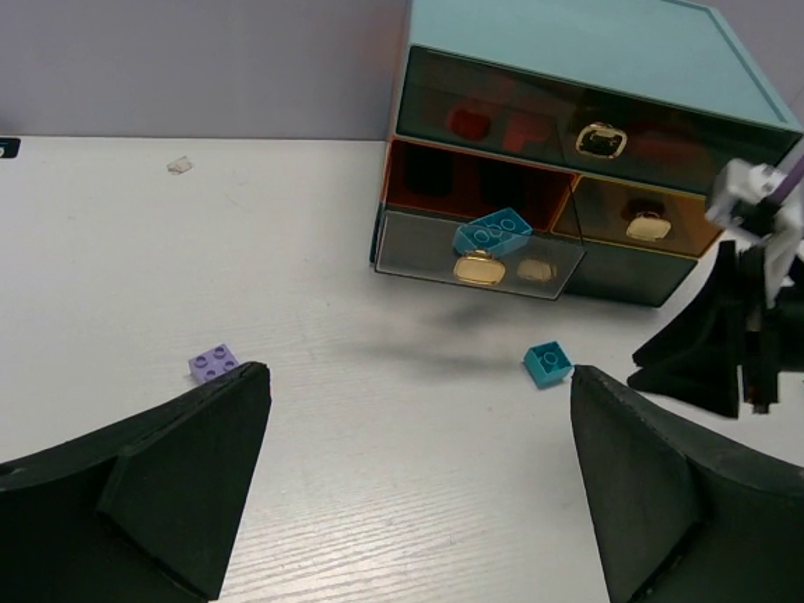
(1) If I want to set a napkin beside the lego near (216, 361) on the side away from the small teal brick near (548, 364), which side of the lego near (216, 361) is that in the image, left or right?
Solution: Left.
(2) In image terms, which way, right or left, should the gripper shift to go from the small teal brick near (548, 364) over to the lego near (216, 361)?
Solution: Left.
